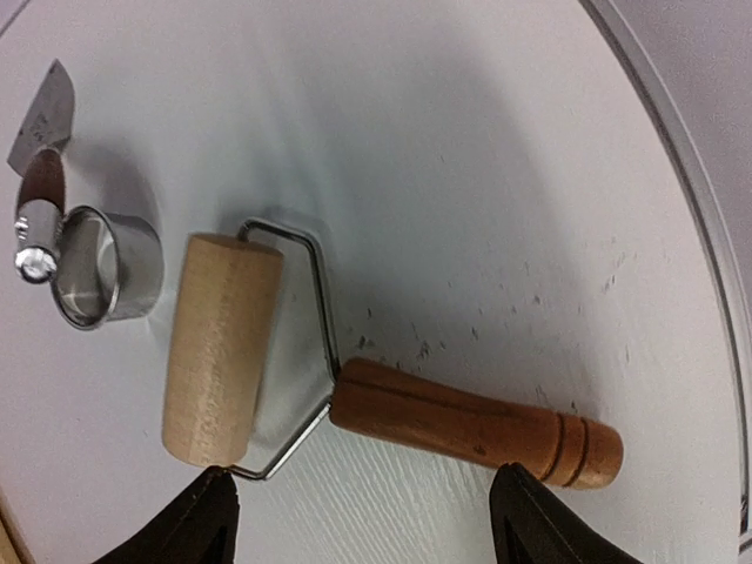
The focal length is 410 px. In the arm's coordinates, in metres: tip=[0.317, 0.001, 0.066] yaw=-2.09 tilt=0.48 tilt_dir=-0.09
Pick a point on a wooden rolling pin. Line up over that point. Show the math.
Wooden rolling pin: pixel (230, 276)
Going straight down, the gripper lands at: (403, 418)
Gap right in the picture ≈ -0.063 m
Gap up in the picture ≈ 0.053 m
Picture right, in the arm's axes = (cos(yaw), sin(yaw)) = (cos(-2.09), sin(-2.09)) = (-0.496, -0.868)
Picture up, in the arm's axes = (-sin(yaw), cos(yaw)) = (0.868, -0.496)
Move = gap right * picture right + gap up * picture up = -0.063 * (-0.496, -0.868) + 0.053 * (0.868, -0.496) = (0.077, 0.028) m
Target = tip + move = (0.317, 0.001) + (0.077, 0.028) = (0.394, 0.029) m
Length of the move = sqrt(0.077^2 + 0.028^2) = 0.082 m
Lined up before the move (within 0.02 m)? 0.082 >= 0.02, so no
